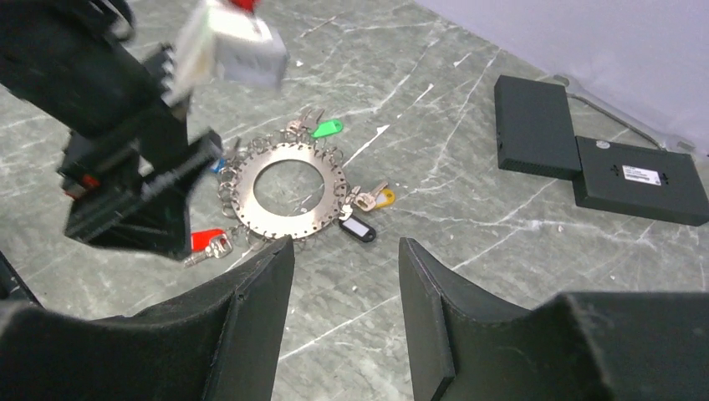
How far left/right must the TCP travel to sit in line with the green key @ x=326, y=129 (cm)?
4.3 to the left
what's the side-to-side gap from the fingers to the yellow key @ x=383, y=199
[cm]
3.2 to the right
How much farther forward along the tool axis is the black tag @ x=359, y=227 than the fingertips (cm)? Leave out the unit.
16.4
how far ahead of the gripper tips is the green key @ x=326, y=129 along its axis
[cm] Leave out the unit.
31.0
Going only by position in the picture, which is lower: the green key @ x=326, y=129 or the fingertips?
the fingertips
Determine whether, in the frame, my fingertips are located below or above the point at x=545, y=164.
below
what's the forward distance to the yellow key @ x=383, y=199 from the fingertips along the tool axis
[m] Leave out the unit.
0.207
